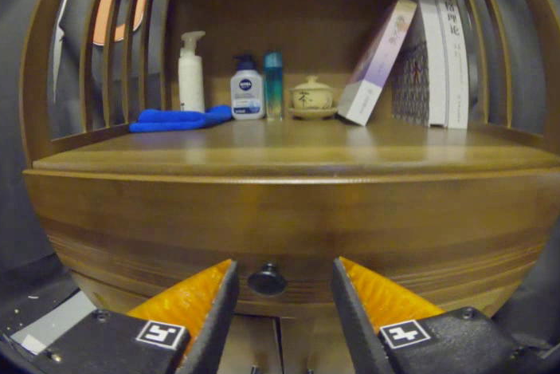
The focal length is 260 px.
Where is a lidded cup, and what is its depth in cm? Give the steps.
Pixel: (312, 96)
Endpoints: (291, 98), (334, 98)
Size in the image = 334 - 291 = 43 px
True size ~ 7.1 cm
Distance from the camera = focal length * true size / size in the image = 260 * 7.1 / 43 = 42.9 cm
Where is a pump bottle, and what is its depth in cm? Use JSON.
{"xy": [190, 72], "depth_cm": 40.7}
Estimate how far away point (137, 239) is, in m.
0.17
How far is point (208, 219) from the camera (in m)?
0.16
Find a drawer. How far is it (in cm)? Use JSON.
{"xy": [298, 230], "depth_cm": 15.4}
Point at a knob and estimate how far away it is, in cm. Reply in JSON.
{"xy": [268, 280], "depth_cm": 14.9}
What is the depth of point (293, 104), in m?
0.43
